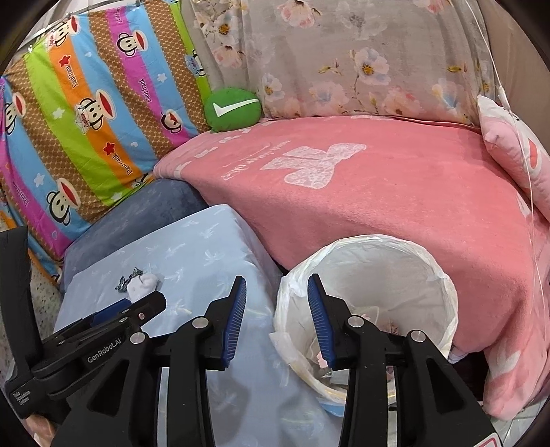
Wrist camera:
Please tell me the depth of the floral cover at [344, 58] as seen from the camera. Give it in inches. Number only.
25.4
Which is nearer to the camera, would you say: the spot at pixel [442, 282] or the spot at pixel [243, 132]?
spot at pixel [442, 282]
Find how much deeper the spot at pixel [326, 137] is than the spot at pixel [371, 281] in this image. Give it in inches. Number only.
11.5
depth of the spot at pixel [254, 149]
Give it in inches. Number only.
28.9
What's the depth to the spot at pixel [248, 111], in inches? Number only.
44.1
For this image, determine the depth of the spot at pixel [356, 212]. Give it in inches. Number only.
13.7
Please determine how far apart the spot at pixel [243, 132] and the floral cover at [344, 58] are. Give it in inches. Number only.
24.1
